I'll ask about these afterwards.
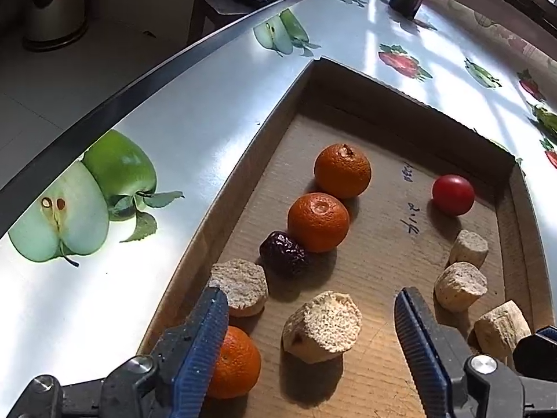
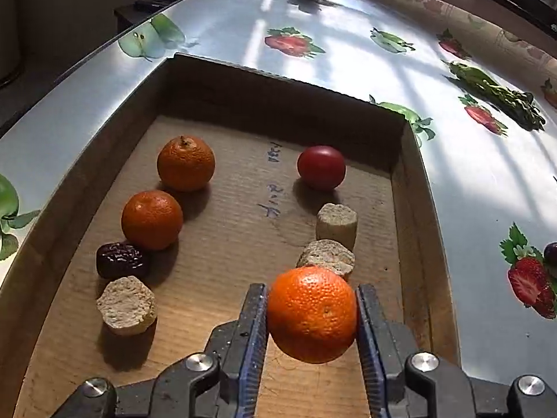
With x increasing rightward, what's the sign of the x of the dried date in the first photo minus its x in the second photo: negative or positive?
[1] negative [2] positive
2
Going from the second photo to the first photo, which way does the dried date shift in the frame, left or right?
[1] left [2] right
2
